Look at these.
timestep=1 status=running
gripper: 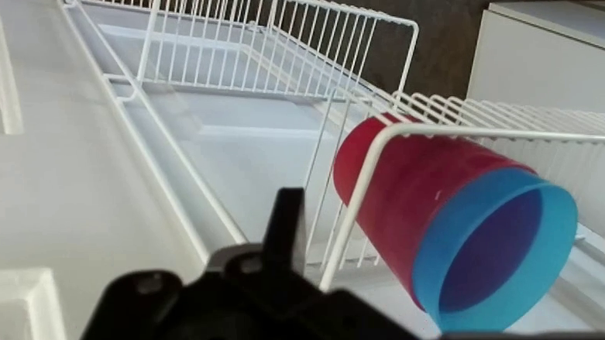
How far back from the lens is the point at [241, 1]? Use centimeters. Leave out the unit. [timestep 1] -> 104.3
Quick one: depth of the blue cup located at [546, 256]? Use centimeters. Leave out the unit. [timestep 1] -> 24.7
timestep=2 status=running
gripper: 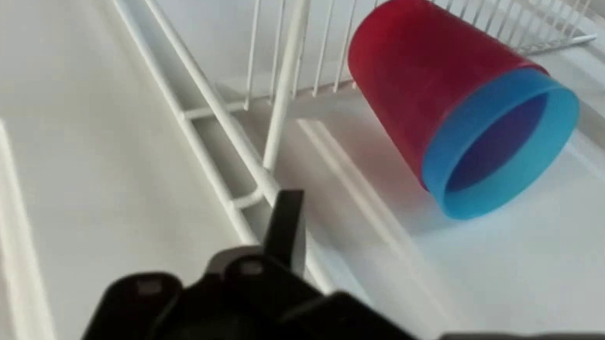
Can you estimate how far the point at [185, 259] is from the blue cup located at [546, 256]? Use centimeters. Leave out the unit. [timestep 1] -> 20.1
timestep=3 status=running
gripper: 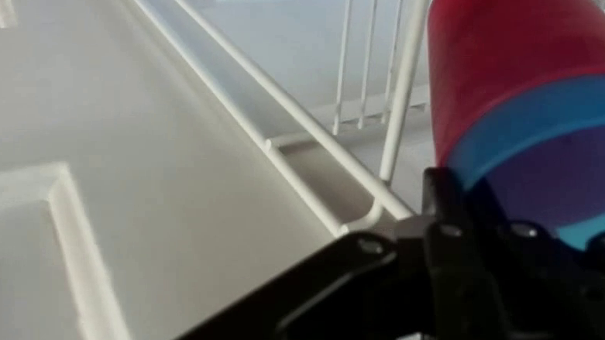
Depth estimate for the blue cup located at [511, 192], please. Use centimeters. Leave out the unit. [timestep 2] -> 27.7
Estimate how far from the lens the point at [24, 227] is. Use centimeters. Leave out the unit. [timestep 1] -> 34.6
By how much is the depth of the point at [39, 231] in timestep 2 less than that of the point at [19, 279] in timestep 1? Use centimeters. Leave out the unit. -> 6.0
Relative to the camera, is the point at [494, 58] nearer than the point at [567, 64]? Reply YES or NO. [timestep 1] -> NO
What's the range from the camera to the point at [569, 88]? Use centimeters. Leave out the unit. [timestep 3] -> 14.1
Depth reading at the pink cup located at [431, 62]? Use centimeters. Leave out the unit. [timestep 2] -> 25.0
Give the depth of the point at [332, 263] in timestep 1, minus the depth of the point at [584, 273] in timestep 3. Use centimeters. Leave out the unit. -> 14.8
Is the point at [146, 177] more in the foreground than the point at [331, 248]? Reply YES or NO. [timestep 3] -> NO
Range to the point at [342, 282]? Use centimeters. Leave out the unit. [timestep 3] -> 10.9
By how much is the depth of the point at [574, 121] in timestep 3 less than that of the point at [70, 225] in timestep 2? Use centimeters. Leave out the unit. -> 11.4
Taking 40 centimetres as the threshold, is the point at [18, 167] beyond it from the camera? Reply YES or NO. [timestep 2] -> NO
